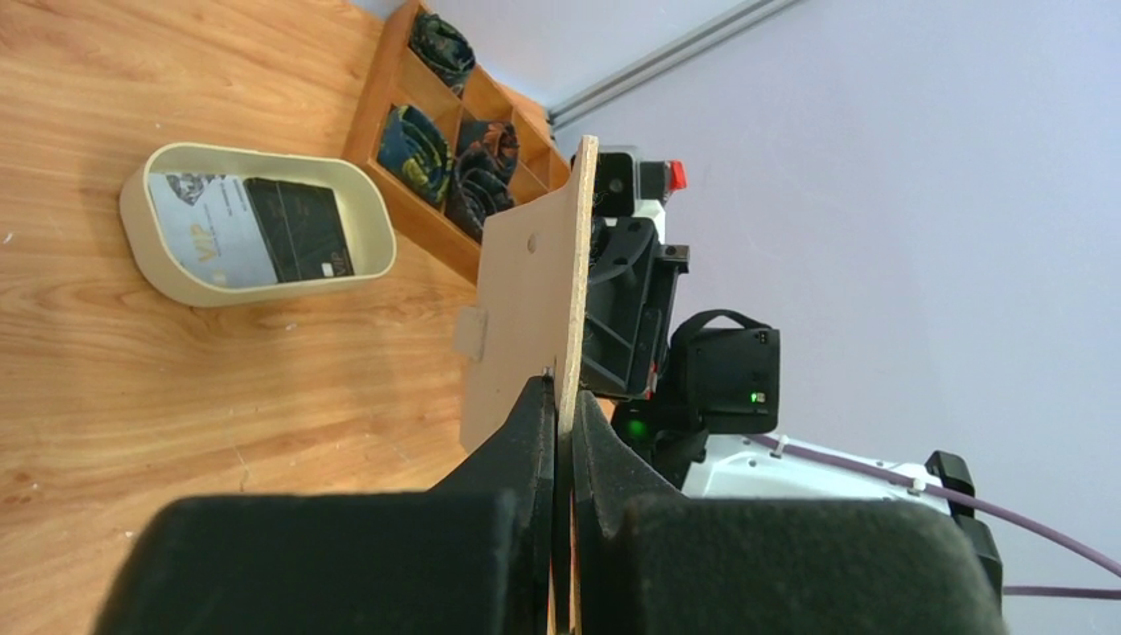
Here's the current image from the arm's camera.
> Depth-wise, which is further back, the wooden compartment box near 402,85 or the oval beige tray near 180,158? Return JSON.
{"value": "wooden compartment box"}
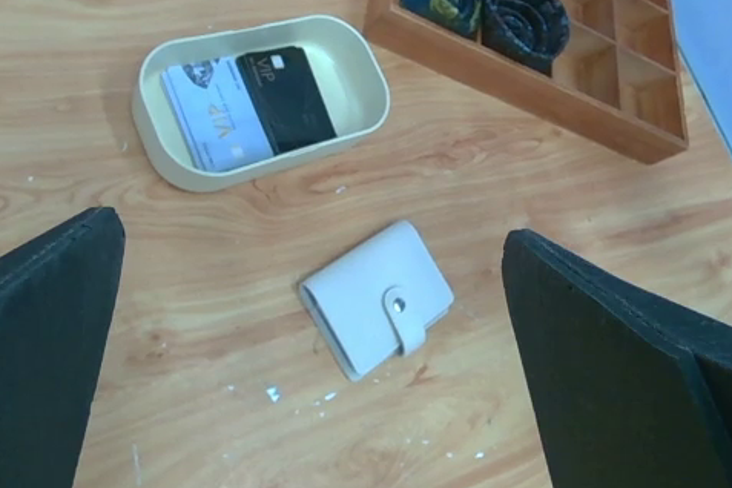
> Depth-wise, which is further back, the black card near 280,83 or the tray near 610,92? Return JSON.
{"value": "tray"}
